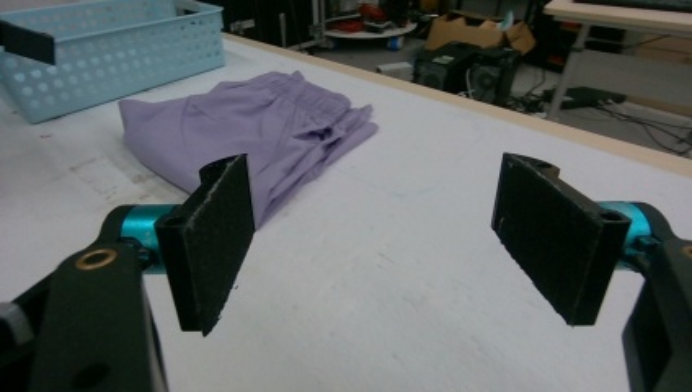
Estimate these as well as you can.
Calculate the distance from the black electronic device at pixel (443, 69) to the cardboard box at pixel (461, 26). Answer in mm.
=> 1016 mm
